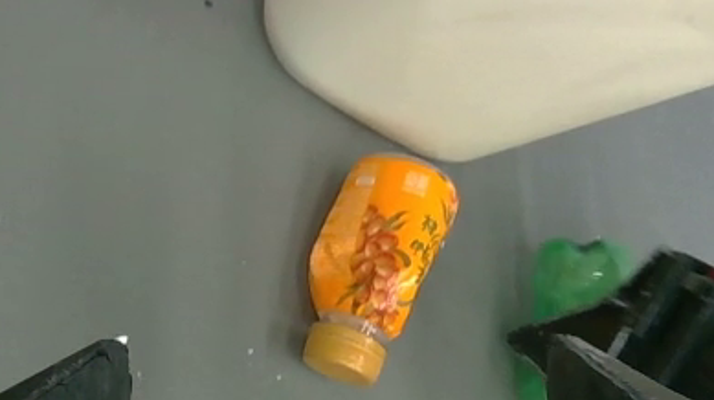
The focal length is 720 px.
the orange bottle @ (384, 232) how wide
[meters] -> About 0.060 meters
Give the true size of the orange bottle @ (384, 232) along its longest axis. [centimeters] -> About 12.0 centimeters
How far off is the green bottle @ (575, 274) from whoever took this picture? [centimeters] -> About 44.6 centimeters
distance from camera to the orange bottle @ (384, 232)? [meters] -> About 0.364 meters
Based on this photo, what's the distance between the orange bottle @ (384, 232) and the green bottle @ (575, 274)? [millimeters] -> About 152 millimeters
